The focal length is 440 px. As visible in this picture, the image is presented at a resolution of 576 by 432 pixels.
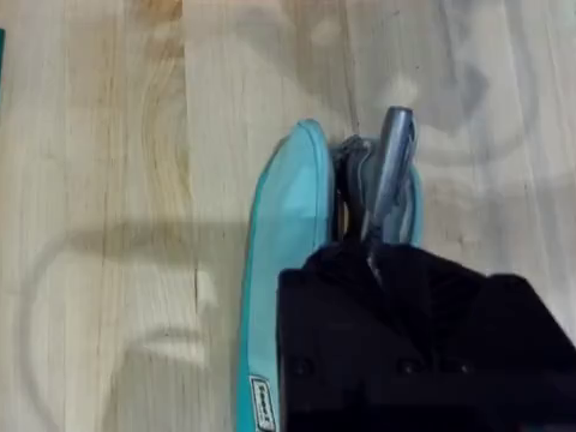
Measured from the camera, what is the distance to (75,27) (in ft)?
1.107

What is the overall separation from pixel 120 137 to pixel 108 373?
0.565 feet

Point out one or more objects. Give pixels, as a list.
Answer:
- silver pen (388, 168)

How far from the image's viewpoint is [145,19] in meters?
0.347

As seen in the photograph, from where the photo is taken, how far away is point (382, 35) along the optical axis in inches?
14.76

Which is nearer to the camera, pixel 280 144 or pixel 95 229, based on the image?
pixel 95 229

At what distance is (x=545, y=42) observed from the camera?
1.302 ft

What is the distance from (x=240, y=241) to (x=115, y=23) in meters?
0.200

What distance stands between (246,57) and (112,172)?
141mm

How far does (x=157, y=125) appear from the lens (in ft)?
1.095

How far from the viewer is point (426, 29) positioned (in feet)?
1.254

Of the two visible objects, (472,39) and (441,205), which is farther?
(472,39)

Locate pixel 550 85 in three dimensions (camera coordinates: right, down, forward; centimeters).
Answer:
(22.8, -11.3, 39.0)

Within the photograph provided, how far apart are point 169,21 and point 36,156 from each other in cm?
14.8

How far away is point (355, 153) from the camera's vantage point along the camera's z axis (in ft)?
0.969

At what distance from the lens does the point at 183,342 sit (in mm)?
310

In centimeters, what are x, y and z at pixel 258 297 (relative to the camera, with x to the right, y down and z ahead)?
(-1.9, 5.2, 28.1)
